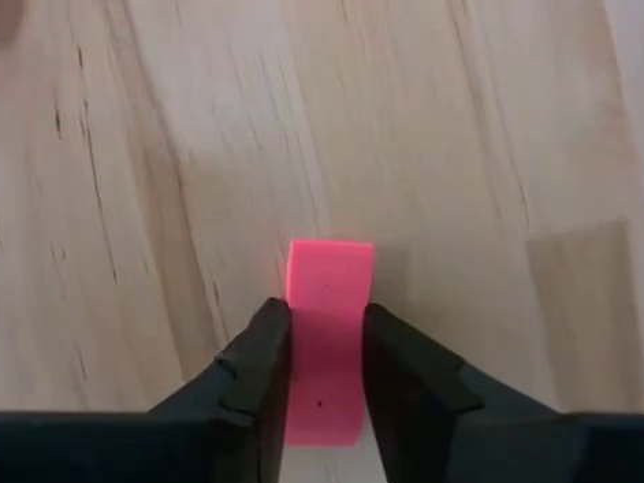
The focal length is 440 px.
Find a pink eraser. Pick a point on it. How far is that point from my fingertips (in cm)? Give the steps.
Where the fingertips would meet: pixel (332, 327), depth ≈ 11.0 cm
Pink eraser: pixel (328, 308), depth ≈ 9.5 cm
Ahead = object depth − fingertip depth = 9.5 − 11.0 = -1.5 cm
Right of the fingertips ≈ -0.2 cm
Down from the fingertips ≈ -0.7 cm
Straight-line distance = √(ahead² + right² + down²) = √((-1.5)² + (-0.2)² + (-0.7)²) = 1.7 cm
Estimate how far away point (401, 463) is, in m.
0.08
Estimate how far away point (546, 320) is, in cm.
12.0
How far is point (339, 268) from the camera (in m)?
0.10
